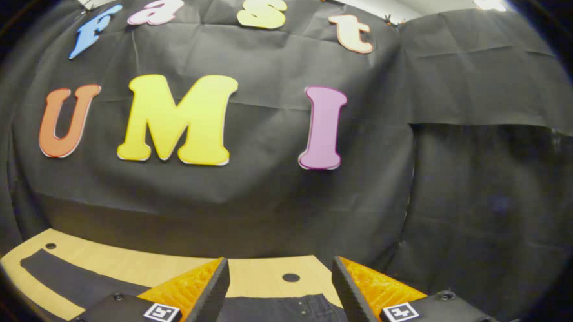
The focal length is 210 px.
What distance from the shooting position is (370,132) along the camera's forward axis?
0.90 metres

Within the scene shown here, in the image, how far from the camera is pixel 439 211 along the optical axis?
2.567 ft

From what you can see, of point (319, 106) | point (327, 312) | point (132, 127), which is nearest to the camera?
point (327, 312)

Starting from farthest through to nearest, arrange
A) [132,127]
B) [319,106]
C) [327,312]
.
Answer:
[319,106]
[132,127]
[327,312]

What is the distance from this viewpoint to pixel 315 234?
813 millimetres

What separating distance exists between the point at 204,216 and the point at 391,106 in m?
1.02

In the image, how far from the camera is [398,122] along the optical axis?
963 millimetres

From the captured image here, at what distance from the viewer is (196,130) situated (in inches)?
25.91

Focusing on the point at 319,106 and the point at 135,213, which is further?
the point at 319,106

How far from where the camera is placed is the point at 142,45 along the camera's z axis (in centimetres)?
54.3

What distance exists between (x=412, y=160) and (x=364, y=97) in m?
0.45

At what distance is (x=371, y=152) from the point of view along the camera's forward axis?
900 mm

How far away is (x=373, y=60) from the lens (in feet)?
2.96

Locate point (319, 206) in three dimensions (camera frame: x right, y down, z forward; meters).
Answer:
(0.135, 0.205, 0.815)

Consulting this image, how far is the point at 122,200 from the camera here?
0.55 metres

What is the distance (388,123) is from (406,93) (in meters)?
0.28

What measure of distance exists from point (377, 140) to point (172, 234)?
0.97 m

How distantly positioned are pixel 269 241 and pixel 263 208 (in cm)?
15.4

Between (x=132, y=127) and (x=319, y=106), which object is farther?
(x=319, y=106)

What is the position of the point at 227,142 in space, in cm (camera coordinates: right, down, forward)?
(-20.4, -7.6, 70.2)

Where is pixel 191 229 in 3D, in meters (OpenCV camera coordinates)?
(-0.342, 0.273, 0.656)

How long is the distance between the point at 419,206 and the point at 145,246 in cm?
124.9

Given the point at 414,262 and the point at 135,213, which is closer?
the point at 135,213
